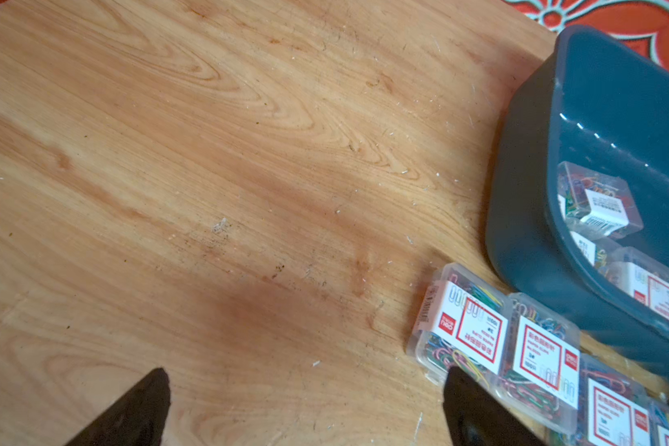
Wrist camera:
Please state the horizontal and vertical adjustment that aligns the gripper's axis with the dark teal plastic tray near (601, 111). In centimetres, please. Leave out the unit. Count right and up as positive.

[+30.7, +6.0]

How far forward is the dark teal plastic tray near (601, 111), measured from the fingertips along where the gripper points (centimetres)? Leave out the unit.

24.1

